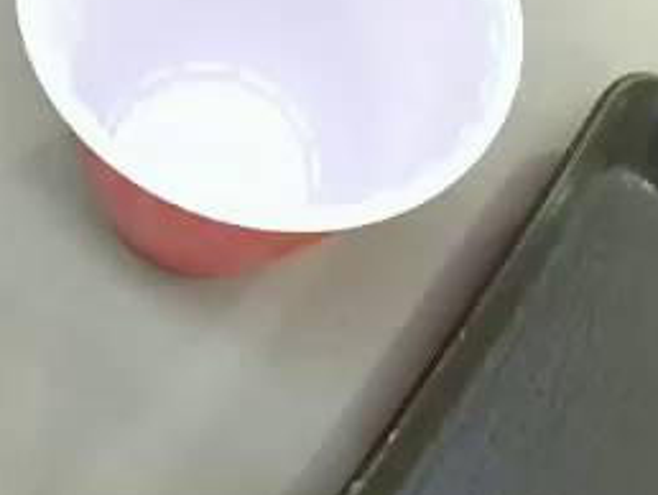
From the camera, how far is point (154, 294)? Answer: approximately 25.1 centimetres
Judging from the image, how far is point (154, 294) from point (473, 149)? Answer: approximately 11.7 centimetres
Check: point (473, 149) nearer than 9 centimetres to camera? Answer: no
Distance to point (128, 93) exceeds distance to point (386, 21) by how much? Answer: approximately 3.8 centimetres
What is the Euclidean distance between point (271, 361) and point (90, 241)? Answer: approximately 6.0 centimetres
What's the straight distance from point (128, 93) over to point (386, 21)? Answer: approximately 7.9 centimetres
